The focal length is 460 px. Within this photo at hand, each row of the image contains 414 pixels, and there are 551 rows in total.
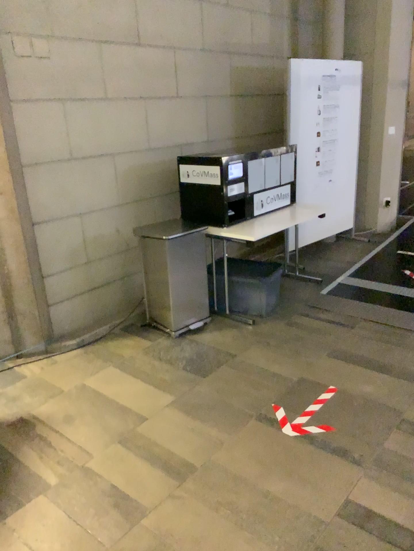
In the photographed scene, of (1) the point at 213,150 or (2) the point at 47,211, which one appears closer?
(2) the point at 47,211

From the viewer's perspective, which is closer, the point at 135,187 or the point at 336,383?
the point at 336,383

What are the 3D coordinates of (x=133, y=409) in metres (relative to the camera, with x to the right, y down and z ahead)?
(-0.40, 0.77, 2.55)

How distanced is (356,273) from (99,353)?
2483 mm

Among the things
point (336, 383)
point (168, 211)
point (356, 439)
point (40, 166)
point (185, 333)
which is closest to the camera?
point (356, 439)

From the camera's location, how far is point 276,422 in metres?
2.38

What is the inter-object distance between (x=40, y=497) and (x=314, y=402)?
1.43 metres

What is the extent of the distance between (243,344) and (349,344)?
2.33 feet

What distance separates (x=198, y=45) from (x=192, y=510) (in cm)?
370

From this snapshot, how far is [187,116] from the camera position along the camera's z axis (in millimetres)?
4152

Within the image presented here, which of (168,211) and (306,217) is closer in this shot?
(306,217)

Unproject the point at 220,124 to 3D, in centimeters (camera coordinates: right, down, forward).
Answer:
(14, -142, 452)

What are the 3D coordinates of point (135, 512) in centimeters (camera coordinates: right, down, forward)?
(-29, 99, 188)

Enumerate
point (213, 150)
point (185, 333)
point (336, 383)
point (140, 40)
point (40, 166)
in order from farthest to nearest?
point (213, 150)
point (140, 40)
point (185, 333)
point (40, 166)
point (336, 383)

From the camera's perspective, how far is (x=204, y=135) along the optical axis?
14.4 ft

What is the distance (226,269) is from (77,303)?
3.90 ft

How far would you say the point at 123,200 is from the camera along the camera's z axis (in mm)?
3725

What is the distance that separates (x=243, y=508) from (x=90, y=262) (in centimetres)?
225

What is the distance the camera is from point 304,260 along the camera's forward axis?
4812mm

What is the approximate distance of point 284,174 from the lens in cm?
393

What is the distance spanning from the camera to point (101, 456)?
220 cm

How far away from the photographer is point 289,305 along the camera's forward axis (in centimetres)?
379

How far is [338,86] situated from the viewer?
15.6 ft
